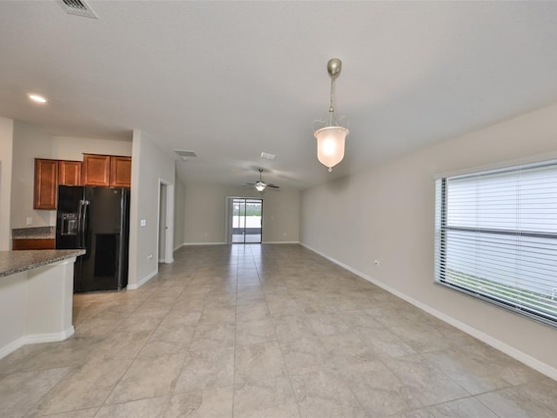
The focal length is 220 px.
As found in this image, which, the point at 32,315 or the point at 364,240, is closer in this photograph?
the point at 32,315

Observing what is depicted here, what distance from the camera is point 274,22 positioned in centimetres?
140

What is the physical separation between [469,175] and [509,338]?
179cm

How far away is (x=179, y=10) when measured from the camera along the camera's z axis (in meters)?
1.37

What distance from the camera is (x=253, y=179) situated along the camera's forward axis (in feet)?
25.4

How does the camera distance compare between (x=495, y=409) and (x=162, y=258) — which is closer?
(x=495, y=409)

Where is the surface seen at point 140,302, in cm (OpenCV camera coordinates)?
(-204, 139, 324)

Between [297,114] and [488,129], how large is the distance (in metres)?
2.17

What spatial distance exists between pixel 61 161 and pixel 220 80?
3.81 m

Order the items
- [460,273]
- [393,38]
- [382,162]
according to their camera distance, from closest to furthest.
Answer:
1. [393,38]
2. [460,273]
3. [382,162]

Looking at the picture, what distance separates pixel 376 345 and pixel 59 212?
485 cm

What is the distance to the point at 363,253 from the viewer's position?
15.9 feet

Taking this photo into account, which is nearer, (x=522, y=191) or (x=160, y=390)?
(x=160, y=390)

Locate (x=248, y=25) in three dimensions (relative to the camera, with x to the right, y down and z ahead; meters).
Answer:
(-0.20, -1.21, 1.43)

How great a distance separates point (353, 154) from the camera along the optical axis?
12.8 ft

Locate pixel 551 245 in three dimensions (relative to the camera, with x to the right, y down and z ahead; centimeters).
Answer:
(249, 34, 195)

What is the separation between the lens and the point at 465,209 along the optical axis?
2.70 metres

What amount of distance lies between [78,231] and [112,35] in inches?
126

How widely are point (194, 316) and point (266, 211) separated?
7.09 meters

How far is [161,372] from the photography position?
1862 millimetres

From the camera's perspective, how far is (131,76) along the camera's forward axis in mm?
2082

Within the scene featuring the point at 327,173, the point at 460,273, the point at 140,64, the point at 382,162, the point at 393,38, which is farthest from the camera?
the point at 327,173

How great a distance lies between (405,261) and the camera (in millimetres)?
3577
